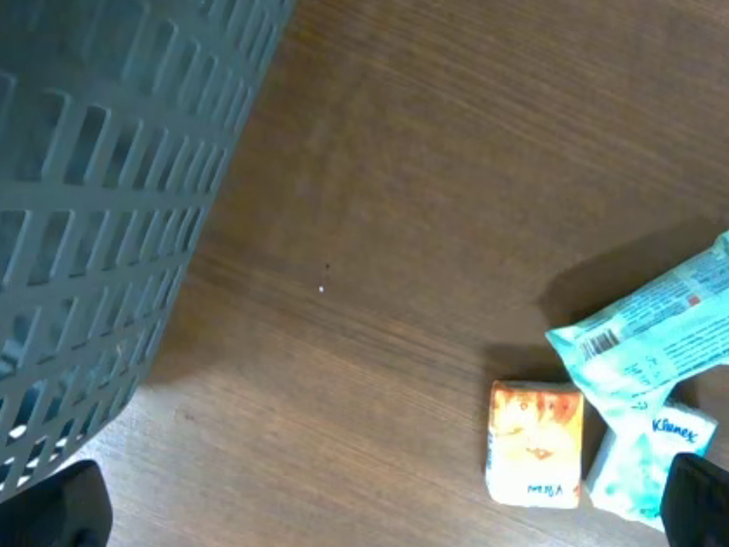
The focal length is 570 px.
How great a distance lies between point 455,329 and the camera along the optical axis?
36.6 centimetres

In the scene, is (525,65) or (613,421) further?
(525,65)

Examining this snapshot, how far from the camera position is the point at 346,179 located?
370 mm

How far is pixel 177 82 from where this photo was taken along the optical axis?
0.794 feet

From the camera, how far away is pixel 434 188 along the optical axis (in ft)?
1.189

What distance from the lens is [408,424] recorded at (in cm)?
37.4

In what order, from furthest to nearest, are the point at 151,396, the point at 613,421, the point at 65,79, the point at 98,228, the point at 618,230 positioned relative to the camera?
the point at 151,396 > the point at 618,230 > the point at 613,421 > the point at 98,228 > the point at 65,79

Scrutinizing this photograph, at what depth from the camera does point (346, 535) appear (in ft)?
1.267

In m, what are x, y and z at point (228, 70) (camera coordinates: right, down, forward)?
(-0.070, -0.105, 0.297)

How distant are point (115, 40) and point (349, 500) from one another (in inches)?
12.28

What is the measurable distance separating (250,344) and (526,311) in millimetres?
186

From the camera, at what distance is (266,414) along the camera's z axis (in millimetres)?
389

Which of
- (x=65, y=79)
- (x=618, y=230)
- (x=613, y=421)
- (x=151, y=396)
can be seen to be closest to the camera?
(x=65, y=79)

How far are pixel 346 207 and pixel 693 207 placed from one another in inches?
8.58

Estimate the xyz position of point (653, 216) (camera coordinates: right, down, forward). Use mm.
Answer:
(180, -36, 343)

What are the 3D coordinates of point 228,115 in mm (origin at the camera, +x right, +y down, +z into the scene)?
(-78, -90, 329)

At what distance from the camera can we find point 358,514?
0.384 meters

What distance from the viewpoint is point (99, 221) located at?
23.4 cm

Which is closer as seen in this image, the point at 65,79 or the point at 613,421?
the point at 65,79

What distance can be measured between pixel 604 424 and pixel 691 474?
11.74 inches

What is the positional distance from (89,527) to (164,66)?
0.181 m

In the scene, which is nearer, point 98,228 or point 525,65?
point 98,228

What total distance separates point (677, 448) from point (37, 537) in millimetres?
342
